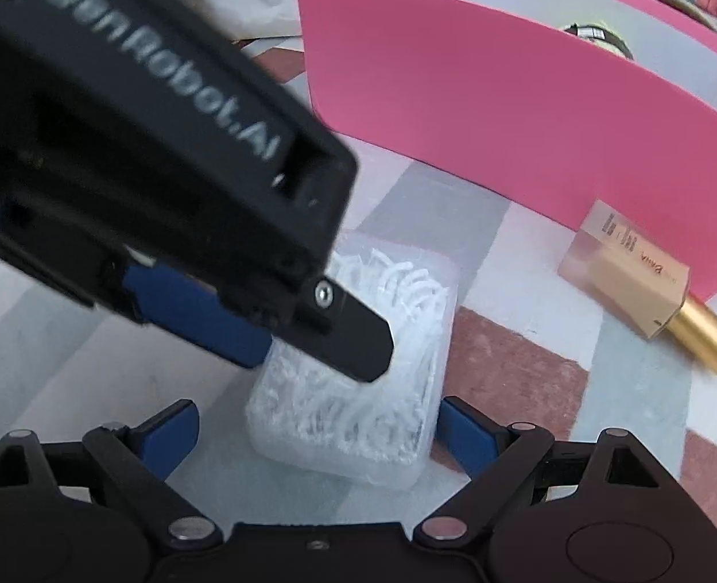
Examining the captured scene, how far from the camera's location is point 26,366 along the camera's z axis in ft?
0.488

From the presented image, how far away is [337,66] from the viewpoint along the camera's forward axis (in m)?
0.205

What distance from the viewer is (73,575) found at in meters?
0.037

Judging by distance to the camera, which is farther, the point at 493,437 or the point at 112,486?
the point at 493,437

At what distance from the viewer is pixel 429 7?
0.152 m

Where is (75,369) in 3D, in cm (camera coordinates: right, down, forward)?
(-12.0, 3.3, 15.0)

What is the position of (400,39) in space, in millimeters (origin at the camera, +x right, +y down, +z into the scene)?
(22, -117, 173)

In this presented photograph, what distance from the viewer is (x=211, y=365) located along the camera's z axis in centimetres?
15.7

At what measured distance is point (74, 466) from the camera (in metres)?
0.068

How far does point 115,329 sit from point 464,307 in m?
0.151

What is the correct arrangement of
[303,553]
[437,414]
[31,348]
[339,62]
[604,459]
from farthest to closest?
[339,62] > [31,348] > [437,414] > [604,459] > [303,553]

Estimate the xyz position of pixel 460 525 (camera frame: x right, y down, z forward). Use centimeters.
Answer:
(1.6, 3.6, 5.7)

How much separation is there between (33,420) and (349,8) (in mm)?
235

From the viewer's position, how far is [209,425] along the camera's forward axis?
142 mm

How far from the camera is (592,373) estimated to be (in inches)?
6.32

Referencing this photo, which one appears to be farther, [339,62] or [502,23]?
[339,62]

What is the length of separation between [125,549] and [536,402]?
14.8 cm

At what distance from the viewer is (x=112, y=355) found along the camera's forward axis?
6.14 inches

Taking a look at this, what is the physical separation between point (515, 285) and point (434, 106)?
0.094 meters

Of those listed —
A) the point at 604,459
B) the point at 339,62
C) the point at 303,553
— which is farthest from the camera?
the point at 339,62

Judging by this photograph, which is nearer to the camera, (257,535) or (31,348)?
(257,535)

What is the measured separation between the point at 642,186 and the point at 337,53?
6.39 inches

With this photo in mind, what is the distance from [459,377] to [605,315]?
85 mm
